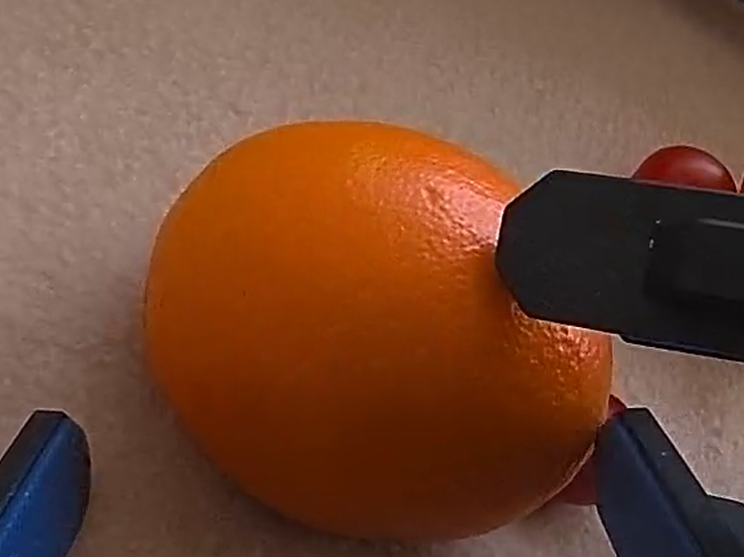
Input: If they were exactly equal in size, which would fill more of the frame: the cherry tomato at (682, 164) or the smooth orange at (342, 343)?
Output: the smooth orange
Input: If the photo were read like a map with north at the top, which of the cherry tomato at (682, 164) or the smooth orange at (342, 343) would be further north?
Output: the cherry tomato
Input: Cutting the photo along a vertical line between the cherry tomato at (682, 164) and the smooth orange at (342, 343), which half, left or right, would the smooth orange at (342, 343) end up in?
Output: left
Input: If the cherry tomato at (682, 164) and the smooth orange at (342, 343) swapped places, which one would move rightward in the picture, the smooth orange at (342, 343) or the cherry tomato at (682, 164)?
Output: the smooth orange
